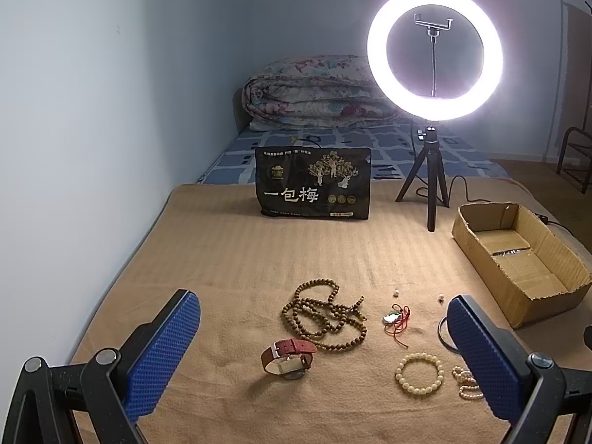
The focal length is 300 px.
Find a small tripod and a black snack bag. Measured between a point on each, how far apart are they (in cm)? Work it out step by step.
Small tripod: at (434, 180), depth ≈ 57.5 cm
Black snack bag: at (315, 185), depth ≈ 60.6 cm
Offset in the image plane ≈ 24.1 cm
Depth offset = 60.6 - 57.5 = 3.1 cm
Straight-line distance = √(offset in the image plane² + depth offset²) = √(24.1² + 3.1²) = 24.3 cm
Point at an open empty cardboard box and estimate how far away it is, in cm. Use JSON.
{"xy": [521, 263], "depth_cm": 45.7}
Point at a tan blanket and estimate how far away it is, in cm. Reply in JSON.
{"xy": [271, 437], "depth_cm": 24.4}
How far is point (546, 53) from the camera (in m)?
1.469
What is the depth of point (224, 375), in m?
0.311
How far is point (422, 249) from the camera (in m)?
0.520
